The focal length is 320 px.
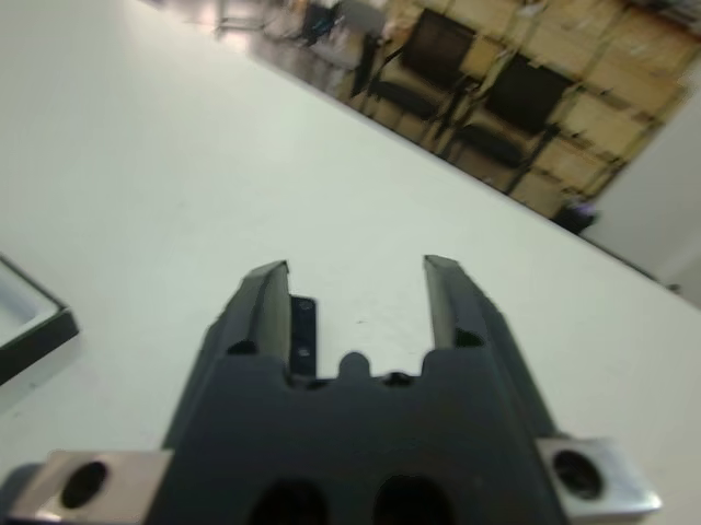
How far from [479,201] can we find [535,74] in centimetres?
219.6

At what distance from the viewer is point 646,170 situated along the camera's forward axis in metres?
2.055

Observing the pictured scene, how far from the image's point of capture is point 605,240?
7.612 feet

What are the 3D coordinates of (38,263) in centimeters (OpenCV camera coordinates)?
(-20.3, -1.1, 20.0)

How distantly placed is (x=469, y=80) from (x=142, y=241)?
2600 mm

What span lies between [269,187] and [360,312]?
0.173 metres

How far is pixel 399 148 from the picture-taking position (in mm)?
542

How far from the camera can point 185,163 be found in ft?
1.047

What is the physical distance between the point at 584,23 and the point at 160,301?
9.696 ft

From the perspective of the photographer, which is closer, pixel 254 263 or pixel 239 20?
pixel 254 263

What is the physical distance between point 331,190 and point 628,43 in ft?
9.138

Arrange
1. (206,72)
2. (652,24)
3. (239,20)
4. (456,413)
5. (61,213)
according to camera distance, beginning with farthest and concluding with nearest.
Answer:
(239,20) > (652,24) > (206,72) > (61,213) > (456,413)

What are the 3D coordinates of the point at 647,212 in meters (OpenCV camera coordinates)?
(1.890, -0.449, 2.122)

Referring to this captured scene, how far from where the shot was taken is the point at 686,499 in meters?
0.249

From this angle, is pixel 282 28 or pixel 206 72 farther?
pixel 282 28

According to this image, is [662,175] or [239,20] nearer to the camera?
[662,175]

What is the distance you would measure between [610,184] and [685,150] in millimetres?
417

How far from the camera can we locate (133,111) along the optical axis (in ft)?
1.147

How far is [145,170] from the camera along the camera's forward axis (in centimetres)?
29.2

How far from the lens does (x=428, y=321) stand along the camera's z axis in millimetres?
285

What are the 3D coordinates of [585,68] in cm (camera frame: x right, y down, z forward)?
(142.8, -136.0, 204.4)

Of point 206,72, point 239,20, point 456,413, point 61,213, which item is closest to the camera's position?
point 456,413

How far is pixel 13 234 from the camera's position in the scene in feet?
0.677
